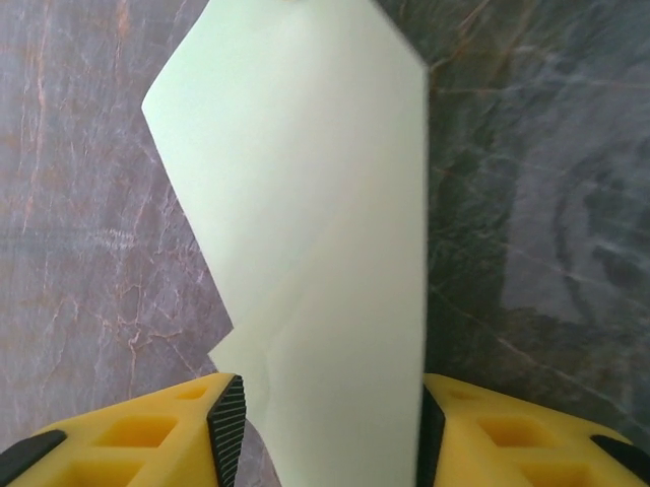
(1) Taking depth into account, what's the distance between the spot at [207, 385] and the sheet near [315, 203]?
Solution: 2.1 inches
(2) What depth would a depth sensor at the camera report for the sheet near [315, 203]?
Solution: 4.4 inches
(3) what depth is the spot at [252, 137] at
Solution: 4.9 inches
